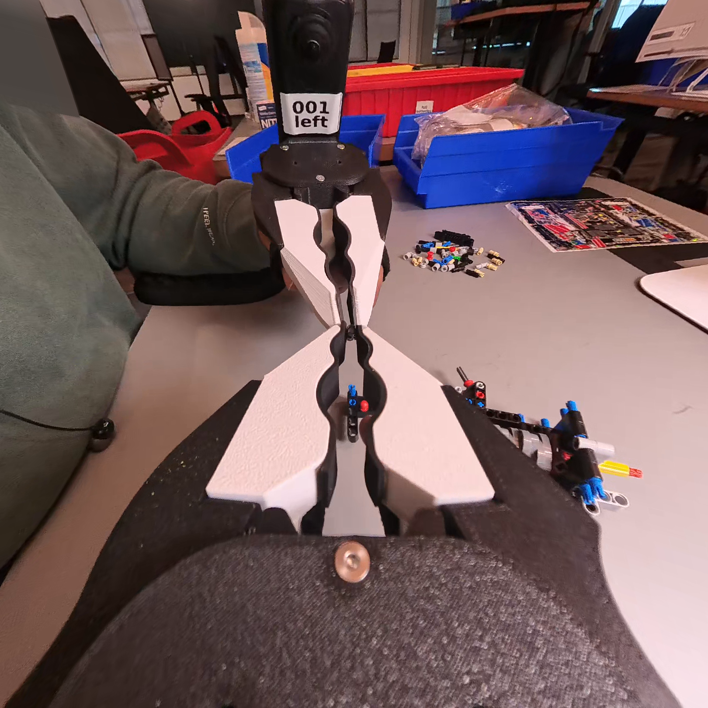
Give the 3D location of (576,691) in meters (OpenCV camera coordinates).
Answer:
(0.028, 0.043, 0.038)

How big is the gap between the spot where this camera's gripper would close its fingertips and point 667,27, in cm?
47.3

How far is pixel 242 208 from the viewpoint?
0.292m

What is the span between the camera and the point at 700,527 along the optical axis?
162 millimetres

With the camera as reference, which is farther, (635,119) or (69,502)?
(635,119)

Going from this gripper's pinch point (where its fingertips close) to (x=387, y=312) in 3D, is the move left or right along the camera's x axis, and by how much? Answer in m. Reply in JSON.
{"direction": "right", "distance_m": 0.035}

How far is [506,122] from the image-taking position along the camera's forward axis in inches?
18.21

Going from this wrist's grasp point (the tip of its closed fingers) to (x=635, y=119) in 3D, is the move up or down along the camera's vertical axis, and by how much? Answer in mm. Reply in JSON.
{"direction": "up", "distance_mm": 1236}

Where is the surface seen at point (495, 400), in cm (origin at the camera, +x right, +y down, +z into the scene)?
(10.8, 3.5, 22.7)

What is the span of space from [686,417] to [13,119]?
1.813 feet

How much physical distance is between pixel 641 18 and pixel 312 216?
461.1 cm

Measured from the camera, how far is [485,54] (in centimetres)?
301.6

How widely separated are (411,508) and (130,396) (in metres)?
0.269

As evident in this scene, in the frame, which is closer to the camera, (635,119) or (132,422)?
(132,422)

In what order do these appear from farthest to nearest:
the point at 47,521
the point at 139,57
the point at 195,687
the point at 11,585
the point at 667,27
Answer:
the point at 139,57, the point at 667,27, the point at 47,521, the point at 11,585, the point at 195,687

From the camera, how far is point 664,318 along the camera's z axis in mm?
281

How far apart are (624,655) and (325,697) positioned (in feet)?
0.141

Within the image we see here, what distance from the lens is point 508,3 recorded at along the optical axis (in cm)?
223.9

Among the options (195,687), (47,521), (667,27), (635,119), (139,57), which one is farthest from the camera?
(139,57)

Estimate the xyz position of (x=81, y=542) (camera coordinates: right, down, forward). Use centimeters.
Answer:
(-15.9, 11.0, 17.3)

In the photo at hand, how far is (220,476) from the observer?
0.220 ft

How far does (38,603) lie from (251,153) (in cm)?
56.4

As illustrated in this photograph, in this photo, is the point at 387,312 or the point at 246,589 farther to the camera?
the point at 387,312

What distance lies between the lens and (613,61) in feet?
9.105

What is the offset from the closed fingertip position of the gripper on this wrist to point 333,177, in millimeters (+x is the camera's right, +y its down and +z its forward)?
(-14, -103, 44)

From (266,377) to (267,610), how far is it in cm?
6.4

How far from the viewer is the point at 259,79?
0.907 meters
